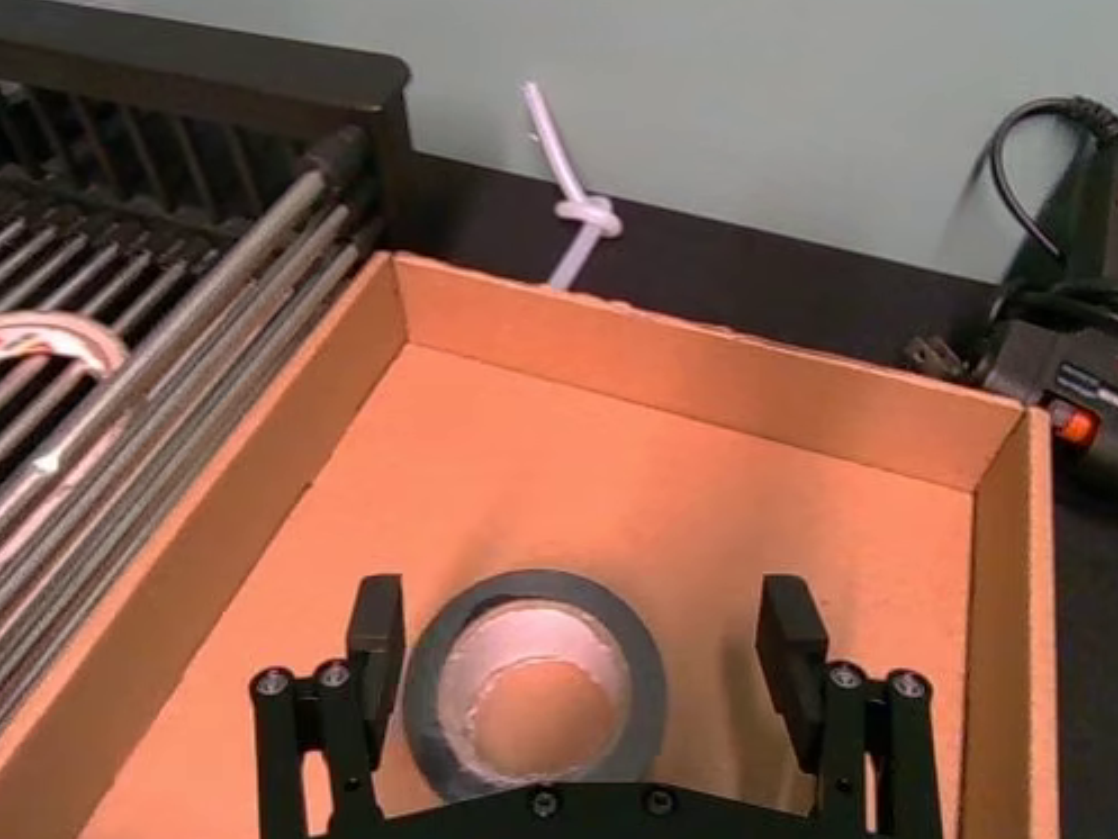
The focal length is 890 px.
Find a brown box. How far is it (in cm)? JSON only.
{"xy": [469, 426], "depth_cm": 28.7}
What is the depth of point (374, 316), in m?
0.289
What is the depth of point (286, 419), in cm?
25.2
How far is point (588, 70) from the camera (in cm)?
34.5
